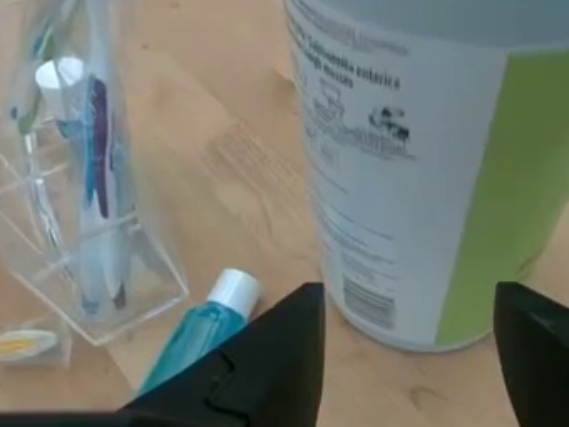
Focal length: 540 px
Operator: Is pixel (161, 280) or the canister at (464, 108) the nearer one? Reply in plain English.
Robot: Should be the canister at (464, 108).
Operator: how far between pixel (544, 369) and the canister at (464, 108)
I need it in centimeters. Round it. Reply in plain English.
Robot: Looks like 6 cm.
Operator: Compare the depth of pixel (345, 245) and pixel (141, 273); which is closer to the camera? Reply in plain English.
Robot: Pixel (345, 245) is nearer the lens.
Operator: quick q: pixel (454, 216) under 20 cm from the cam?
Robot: yes
